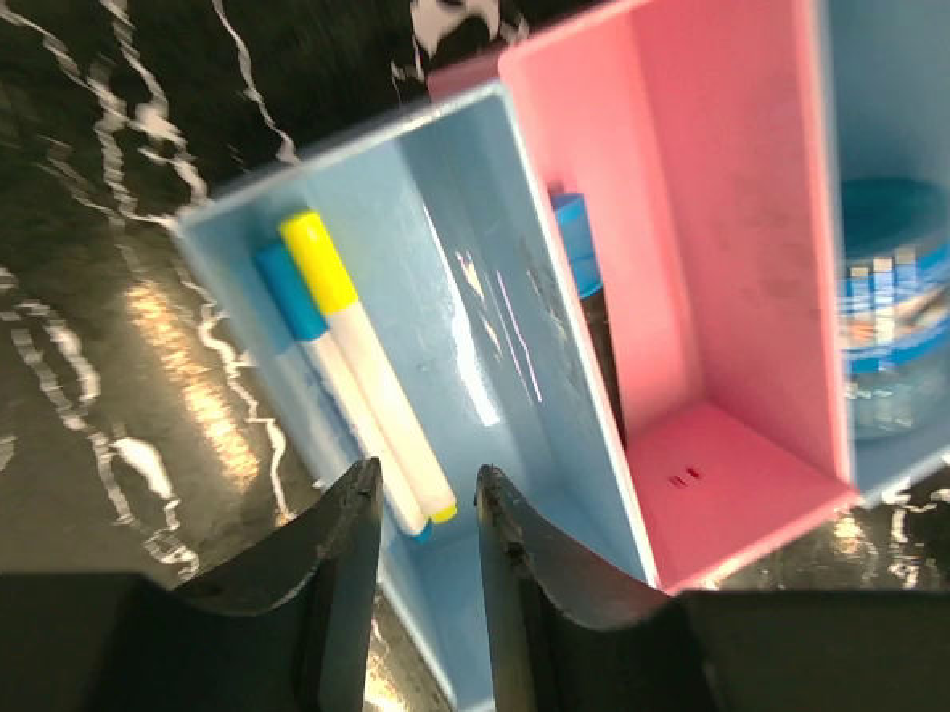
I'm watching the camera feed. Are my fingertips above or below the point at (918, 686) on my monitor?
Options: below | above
above

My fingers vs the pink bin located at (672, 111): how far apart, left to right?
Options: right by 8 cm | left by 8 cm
right by 8 cm

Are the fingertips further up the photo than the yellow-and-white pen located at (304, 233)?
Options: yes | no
no

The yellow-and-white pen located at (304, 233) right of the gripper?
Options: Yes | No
No

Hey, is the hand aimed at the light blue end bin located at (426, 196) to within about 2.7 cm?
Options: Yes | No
Yes

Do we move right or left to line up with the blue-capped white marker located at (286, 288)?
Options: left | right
left

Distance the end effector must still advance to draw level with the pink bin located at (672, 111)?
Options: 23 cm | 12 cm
12 cm

